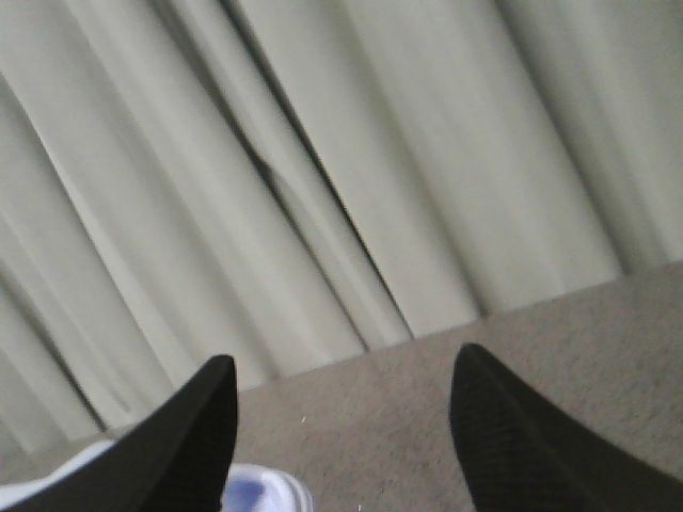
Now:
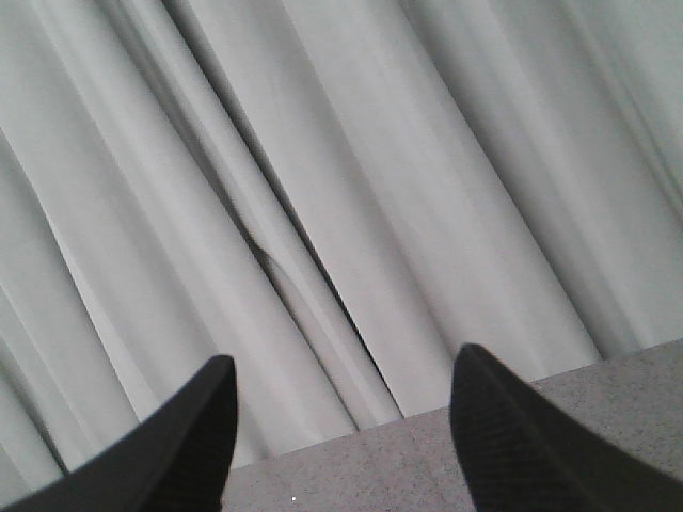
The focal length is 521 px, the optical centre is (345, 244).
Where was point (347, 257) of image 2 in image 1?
[354, 172]
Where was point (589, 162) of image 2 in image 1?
[626, 56]
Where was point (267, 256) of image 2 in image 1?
[271, 171]
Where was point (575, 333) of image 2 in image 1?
[598, 248]
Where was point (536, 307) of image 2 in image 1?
[557, 222]
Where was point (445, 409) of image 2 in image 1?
[457, 328]
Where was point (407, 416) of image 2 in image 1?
[416, 336]
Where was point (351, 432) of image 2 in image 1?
[360, 352]
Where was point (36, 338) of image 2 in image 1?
[39, 263]
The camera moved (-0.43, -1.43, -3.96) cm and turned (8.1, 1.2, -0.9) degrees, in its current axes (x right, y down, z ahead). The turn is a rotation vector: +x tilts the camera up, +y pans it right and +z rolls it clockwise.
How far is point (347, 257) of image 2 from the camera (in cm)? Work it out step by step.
In image 1: (354, 172)
Lens distortion: small
Corrected for the turn = (354, 172) rotated by (-8.1, -1.2, 0.9) degrees = (344, 246)
Disparity in y = 246 - 257 = -11 px
Pixels from centre = 246 - 244 = 2 px
Depth = (focal length * move down - pixels from centre * move ahead) / disparity = (521 * (-1.43) - 2 * (-3.96)) / (-11) = (-745.03 - (-7.92)) / (-11) = -737.11 / (-11) = 67.0 cm
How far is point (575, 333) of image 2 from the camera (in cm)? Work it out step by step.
In image 1: (598, 248)
Lens distortion: small
Corrected for the turn = (598, 248) rotated by (-8.1, -1.2, 0.9) degrees = (587, 326)
Disparity in x = 587 - 575 = 12 px
Pixels from centre = 587 - 345 = 242 px
Depth = (focal length * move right - pixels from centre * move ahead) / disparity = (521 * (-0.43) - 242 * (-3.96)) / 12 = (-224.03 - (-958.32)) / 12 = 734.29 / 12 = 61.2 cm
